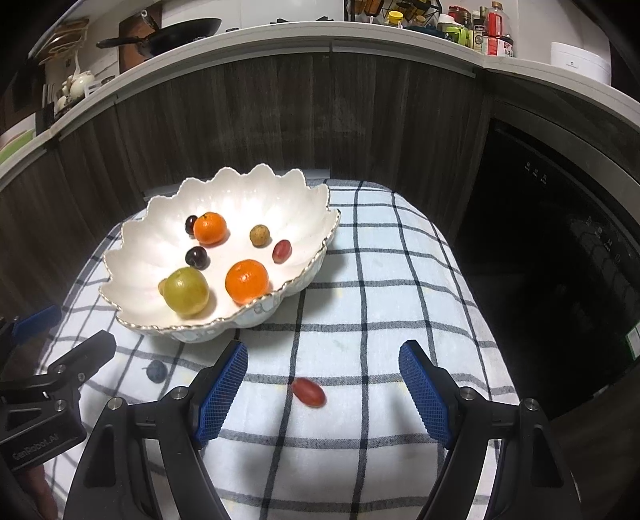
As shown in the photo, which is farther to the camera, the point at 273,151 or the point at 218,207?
the point at 273,151

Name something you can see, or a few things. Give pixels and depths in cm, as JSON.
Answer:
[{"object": "red grape", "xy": [308, 392], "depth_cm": 17.1}]

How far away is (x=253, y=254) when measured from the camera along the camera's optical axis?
11.62 inches

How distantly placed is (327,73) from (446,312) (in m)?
0.527

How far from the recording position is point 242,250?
0.982ft

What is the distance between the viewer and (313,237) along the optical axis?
27.8 centimetres

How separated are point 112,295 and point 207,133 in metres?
0.496

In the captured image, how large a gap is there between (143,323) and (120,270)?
0.092 metres

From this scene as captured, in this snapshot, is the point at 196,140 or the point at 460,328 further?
the point at 196,140

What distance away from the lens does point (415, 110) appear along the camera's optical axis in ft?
1.524

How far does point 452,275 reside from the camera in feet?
0.897

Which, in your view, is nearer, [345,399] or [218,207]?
[345,399]

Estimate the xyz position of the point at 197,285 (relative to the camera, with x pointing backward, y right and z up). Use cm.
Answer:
(-21.2, -11.9, -0.9)

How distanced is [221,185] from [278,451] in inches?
13.99

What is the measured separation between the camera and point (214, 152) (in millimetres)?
537

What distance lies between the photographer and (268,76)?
0.406m

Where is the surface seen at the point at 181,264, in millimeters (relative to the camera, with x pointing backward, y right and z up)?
(-286, -185, 15)

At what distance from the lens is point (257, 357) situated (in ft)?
0.683
